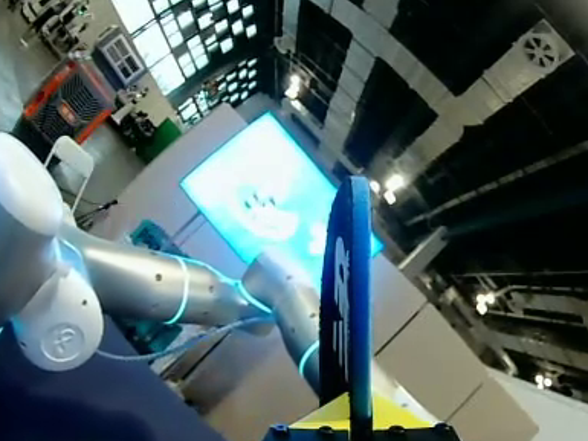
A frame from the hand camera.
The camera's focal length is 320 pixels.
- Which one is less deep in the scene, the point at (x=184, y=52) or the point at (x=523, y=270)? Answer in a sentence.
- The point at (x=523, y=270) is closer to the camera.
- Which one is less deep in the scene, the point at (x=345, y=104) or the point at (x=472, y=203)? Answer in a sentence.
- The point at (x=472, y=203) is closer to the camera.
- Which one is less deep in the scene, the point at (x=411, y=67) or the point at (x=428, y=180)? Answer in a sentence.
- The point at (x=411, y=67) is closer to the camera.
- How much distance lies between the point at (x=523, y=270) and the point at (x=345, y=104), point to point? Roughly is fine. Tell me briefly.
- Roughly 21 ft in a straight line.
- Give me the direct distance from the point at (x=472, y=203) to the point at (x=491, y=354). Roughly is fine. Answer in a sentence.
- They're about 15 ft apart.
- Depth of the point at (x=491, y=354) from the viewer? Roughly is fine. Answer in a sentence.
- I'd say 25 ft.
